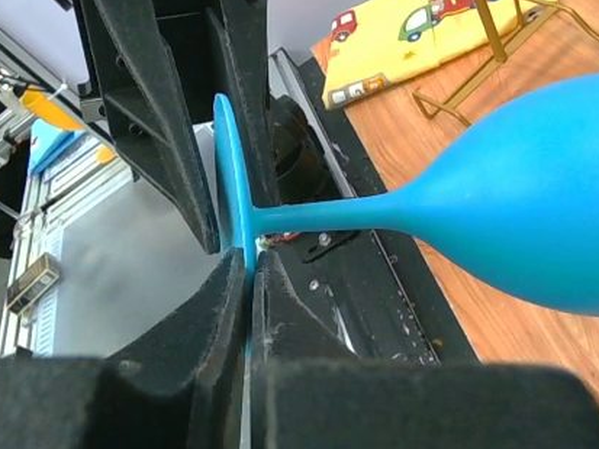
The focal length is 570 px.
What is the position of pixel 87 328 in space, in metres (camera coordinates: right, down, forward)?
(-0.287, 0.140, 0.760)

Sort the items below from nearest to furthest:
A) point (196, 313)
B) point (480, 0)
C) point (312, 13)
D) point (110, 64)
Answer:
point (196, 313), point (110, 64), point (480, 0), point (312, 13)

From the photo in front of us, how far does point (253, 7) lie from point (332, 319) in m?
0.401

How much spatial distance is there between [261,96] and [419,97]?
0.482m

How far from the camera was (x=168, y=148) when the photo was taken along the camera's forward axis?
0.186m

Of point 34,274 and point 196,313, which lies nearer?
point 196,313

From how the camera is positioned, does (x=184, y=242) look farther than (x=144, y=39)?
Yes

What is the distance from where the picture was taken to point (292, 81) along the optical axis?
80.9cm

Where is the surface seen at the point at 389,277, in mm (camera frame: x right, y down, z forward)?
(85, 50, 545)

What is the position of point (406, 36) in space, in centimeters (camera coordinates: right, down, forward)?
(13.5, -23.6, 70.1)

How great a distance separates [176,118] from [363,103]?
548mm

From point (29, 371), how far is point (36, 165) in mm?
1190

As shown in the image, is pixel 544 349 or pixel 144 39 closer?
pixel 144 39

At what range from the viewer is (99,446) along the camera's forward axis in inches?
1.32

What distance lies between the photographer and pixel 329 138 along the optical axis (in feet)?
2.303

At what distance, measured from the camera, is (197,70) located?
21.3 centimetres

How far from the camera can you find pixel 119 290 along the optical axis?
0.766 metres

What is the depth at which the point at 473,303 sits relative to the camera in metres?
0.486

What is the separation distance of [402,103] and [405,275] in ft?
0.741

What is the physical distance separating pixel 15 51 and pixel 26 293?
0.358 metres

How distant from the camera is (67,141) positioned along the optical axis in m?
1.104

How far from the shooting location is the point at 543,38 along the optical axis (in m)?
0.598

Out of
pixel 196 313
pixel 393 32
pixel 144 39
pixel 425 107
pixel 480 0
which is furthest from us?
pixel 393 32
